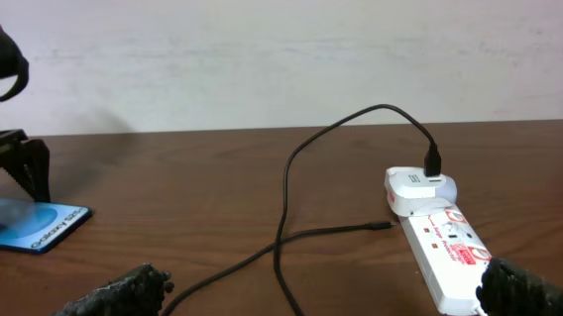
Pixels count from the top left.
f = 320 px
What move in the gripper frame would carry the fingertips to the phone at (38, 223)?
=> It's 0.322 metres to the left, 0.132 metres down and 0.240 metres forward in the gripper's frame.
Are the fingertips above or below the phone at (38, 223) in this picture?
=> The fingertips appear below the phone at (38, 223) in the picture.
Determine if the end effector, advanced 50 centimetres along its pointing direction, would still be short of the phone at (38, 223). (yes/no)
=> No
